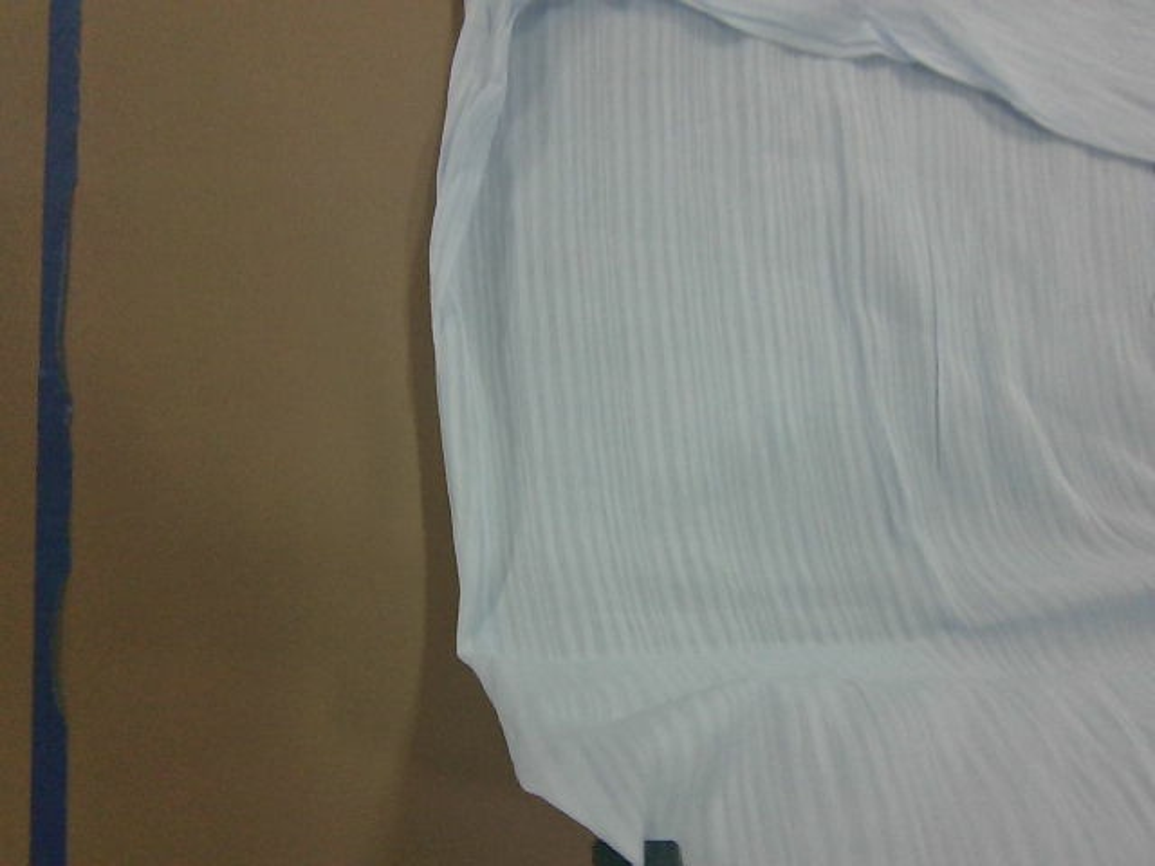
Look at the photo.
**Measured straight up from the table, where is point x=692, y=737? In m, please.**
Around 0.025 m.

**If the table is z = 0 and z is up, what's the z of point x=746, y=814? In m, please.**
Around 0.030 m.

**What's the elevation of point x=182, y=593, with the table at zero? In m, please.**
Around 0.000 m.

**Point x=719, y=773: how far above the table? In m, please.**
Around 0.028 m.

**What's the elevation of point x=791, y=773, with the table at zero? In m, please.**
Around 0.019 m.

